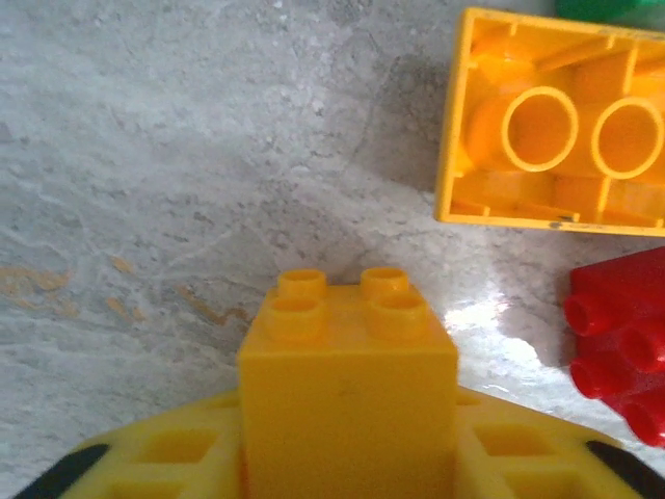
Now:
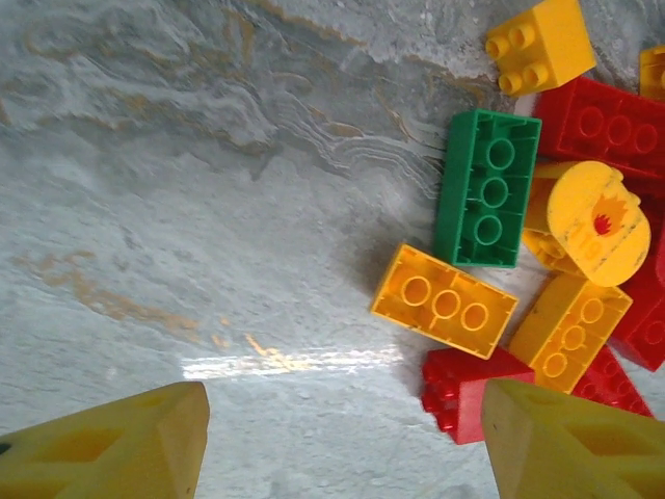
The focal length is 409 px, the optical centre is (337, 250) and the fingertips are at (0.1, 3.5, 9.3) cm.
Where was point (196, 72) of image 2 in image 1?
out of view
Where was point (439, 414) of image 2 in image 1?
[631, 401]
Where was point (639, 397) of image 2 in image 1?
out of view
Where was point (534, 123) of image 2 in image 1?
out of view
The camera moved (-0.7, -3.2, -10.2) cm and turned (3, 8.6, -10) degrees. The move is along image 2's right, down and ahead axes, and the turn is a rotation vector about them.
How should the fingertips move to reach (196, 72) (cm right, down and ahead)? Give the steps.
In image 1: out of view, so can't triangulate
Estimated depth: about 15.6 cm
Right of the camera = (x - centre x) * depth / focal length = (196 - 337) * 15.6 / 409 = -5.4 cm
Down from the camera = (y - centre y) * depth / focal length = (72 - 250) * 15.6 / 409 = -6.8 cm
Offset = (right, down, depth) - fingertips = (-5.4, -6.8, 15.6) - (0.1, 3.5, 9.3) = (-5.5, -10.3, 6.3) cm
Between the fingers? no
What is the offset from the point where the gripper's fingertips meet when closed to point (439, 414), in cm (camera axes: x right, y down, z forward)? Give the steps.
In image 1: (631, 401)
Lens distortion: small
Corrected for the turn = (631, 401) rotated by (-3, -8.6, 10) degrees = (523, 453)
Parallax in x = 523 - 439 = 84 px
Pixels from centre = 523 - 337 = 186 px
Depth = (focal length * move right - pixels from centre * move ahead) / parallax = (409 * (-0.7) - 186 * (-10.2)) / 84 = (-286.3 - (-1897.2)) / 84 = 1610.9 / 84 = 19.2 cm
Right of the camera = (x - centre x) * depth / focal length = (439 - 337) * 19.2 / 409 = 4.8 cm
Down from the camera = (y - centre y) * depth / focal length = (414 - 250) * 19.2 / 409 = 7.7 cm
Offset = (right, down, depth) - fingertips = (4.8, 7.7, 19.2) - (0.1, 3.5, 9.3) = (4.7, 4.2, 9.9) cm
Between the fingers? no
